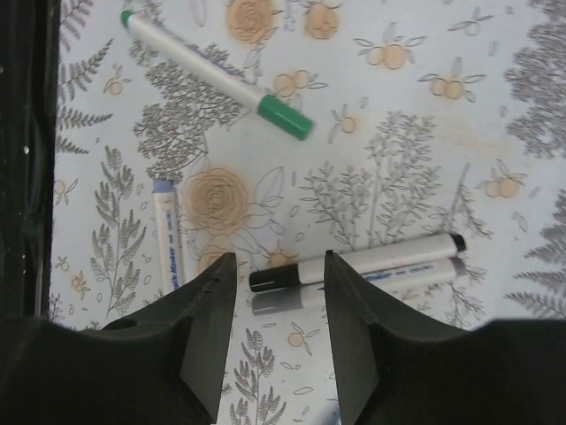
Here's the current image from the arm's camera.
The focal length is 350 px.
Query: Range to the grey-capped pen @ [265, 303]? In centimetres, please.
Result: Close to 20.1cm.
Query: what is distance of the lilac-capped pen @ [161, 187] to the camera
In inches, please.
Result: The camera is 8.0in from the lilac-capped pen @ [161, 187].
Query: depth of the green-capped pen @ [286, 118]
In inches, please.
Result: It's roughly 7.4in from the lens.
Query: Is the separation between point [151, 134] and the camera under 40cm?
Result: yes
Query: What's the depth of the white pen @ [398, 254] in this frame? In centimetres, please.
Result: 19.1cm.
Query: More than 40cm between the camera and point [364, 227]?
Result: no
